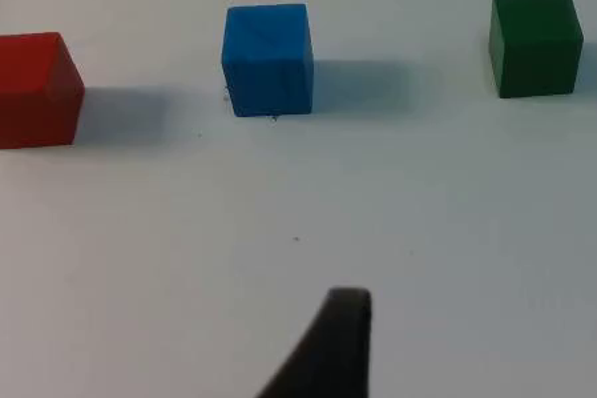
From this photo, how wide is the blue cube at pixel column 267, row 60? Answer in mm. 55 mm
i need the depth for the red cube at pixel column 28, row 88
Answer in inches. 18.4 in
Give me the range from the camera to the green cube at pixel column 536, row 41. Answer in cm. 48.9 cm
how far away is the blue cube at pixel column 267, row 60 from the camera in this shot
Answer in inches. 18.9 in
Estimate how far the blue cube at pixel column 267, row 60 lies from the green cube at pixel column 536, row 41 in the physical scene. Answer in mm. 161 mm
